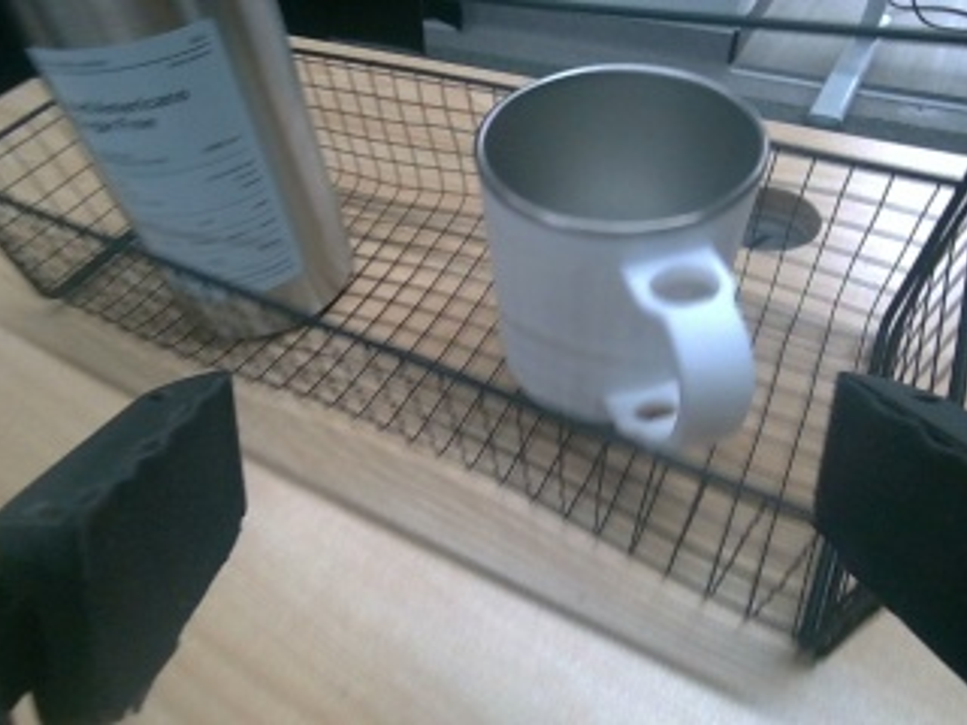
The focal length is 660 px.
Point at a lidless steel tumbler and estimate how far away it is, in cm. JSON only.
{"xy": [170, 77], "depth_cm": 20.9}
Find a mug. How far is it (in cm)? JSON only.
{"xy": [620, 149], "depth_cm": 23.7}
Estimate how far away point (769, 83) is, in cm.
151.3
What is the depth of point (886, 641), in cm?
19.5
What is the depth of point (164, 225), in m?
0.250
